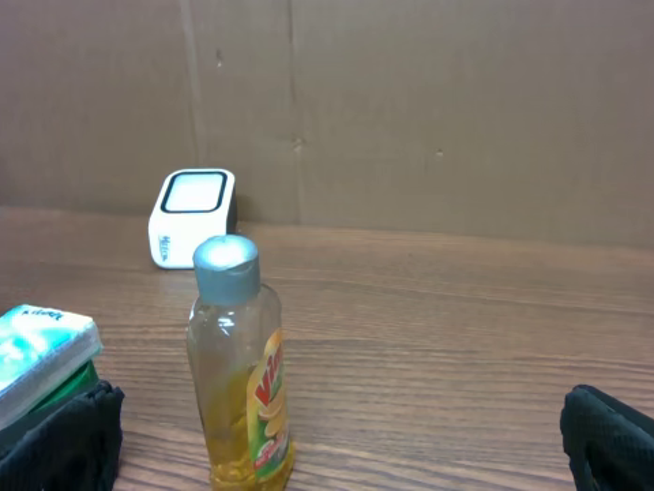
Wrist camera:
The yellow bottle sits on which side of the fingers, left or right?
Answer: left
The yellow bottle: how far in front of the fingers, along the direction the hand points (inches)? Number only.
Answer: 4.2
